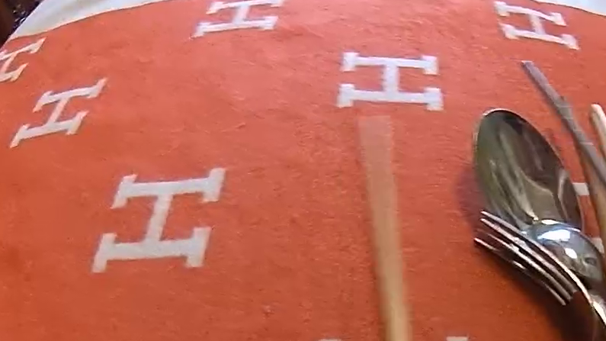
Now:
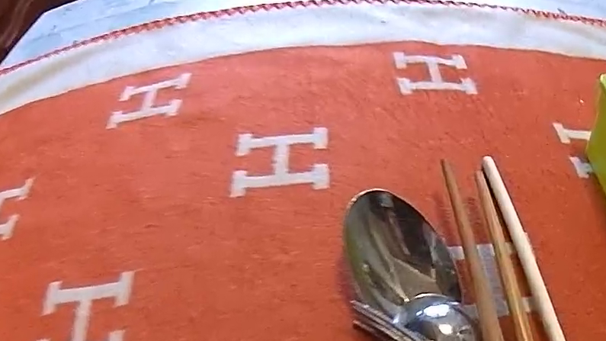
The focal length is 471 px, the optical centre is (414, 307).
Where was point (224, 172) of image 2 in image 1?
[329, 84]
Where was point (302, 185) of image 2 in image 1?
[414, 104]
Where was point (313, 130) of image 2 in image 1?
[422, 57]
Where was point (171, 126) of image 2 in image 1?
[266, 38]
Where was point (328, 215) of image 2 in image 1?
[442, 134]
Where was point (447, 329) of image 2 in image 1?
[573, 255]
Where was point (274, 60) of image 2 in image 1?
out of view
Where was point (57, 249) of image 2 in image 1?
[133, 144]
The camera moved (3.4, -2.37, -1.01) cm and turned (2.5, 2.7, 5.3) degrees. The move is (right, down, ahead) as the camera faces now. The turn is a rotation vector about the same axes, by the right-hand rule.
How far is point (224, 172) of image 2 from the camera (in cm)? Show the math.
Same point in image 1: (329, 84)
Lens distortion: too large to triangulate
Estimated depth ≈ 20.4 cm
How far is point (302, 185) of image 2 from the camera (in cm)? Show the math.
Same point in image 1: (414, 104)
Lens distortion: too large to triangulate
Estimated depth ≈ 20.4 cm
